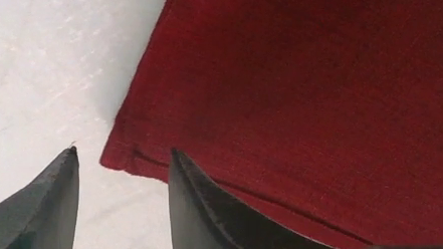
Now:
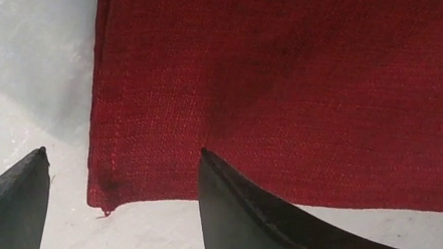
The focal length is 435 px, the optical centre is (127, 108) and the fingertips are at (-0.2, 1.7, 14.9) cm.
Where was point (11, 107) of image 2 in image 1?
[61, 54]
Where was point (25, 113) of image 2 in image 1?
[72, 64]
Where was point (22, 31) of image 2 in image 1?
out of view
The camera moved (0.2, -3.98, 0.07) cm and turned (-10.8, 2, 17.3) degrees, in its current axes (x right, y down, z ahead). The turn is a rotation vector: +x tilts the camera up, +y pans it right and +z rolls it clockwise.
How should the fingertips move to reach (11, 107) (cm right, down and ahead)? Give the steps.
Same point in image 1: (61, 54)
Lens distortion: small
With the camera's turn undone = (61, 54) rotated by (10.8, -2, -17.3) degrees = (16, -6)
Parallax in y = -6 - 107 = -113 px
Pixels from centre = -6 - 108 = -114 px
Depth = (focal length * move down - pixels from centre * move ahead) / parallax = (435 * (-3.98) - (-114) * 0.07) / (-113) = (-1731.3 - (-7.98)) / (-113) = -1723.32 / (-113) = 15.3 cm
Right of the camera = (x - centre x) * depth / focal length = (11 - 127) * 15.3 / 435 = -4.1 cm
Down from the camera = (y - centre y) * depth / focal length = (107 - 108) * 15.3 / 435 = 0.0 cm
Offset = (right, down, depth) - fingertips = (-4.1, 0.0, 15.3) - (-0.2, 1.7, 14.9) = (-3.9, -1.7, 0.4) cm
Would closing now pinch that exact spot? no
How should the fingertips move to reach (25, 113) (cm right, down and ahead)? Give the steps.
Same point in image 1: (72, 64)
Lens distortion: small
With the camera's turn undone = (72, 64) rotated by (10.8, -2, -17.3) degrees = (31, 1)
Parallax in y = 1 - 113 = -112 px
Pixels from centre = 1 - 108 = -107 px
Depth = (focal length * move down - pixels from centre * move ahead) / parallax = (435 * (-3.98) - (-107) * 0.07) / (-112) = (-1731.3 - (-7.49)) / (-112) = -1723.81 / (-112) = 15.4 cm
Right of the camera = (x - centre x) * depth / focal length = (25 - 127) * 15.4 / 435 = -3.6 cm
Down from the camera = (y - centre y) * depth / focal length = (113 - 108) * 15.4 / 435 = 0.2 cm
Offset = (right, down, depth) - fingertips = (-3.6, 0.2, 15.4) - (-0.2, 1.7, 14.9) = (-3.4, -1.5, 0.5) cm
Would closing now pinch that exact spot? maybe
